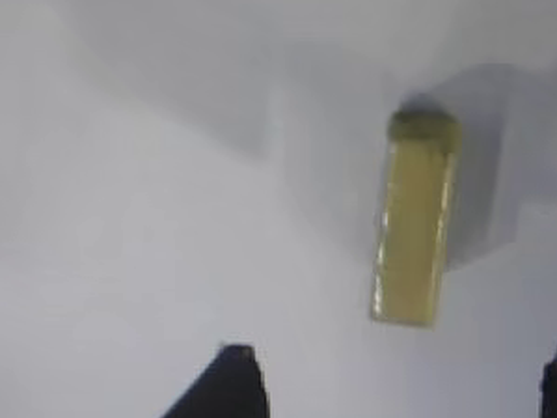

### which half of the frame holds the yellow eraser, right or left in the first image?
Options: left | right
right

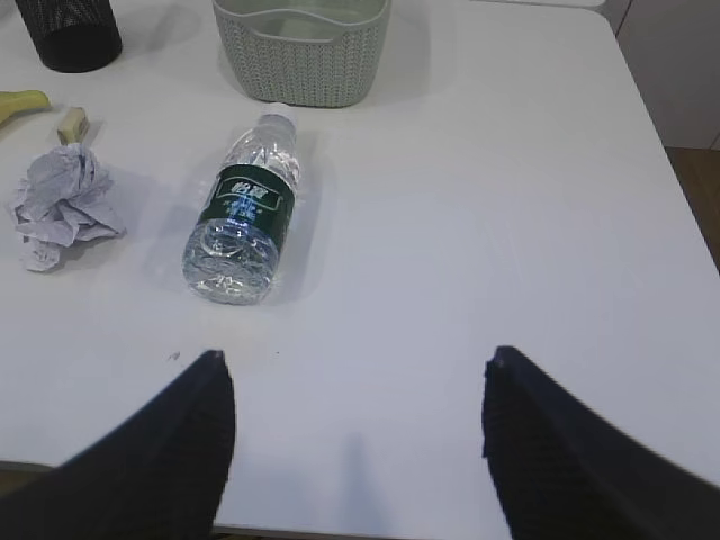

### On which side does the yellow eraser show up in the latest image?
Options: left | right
left

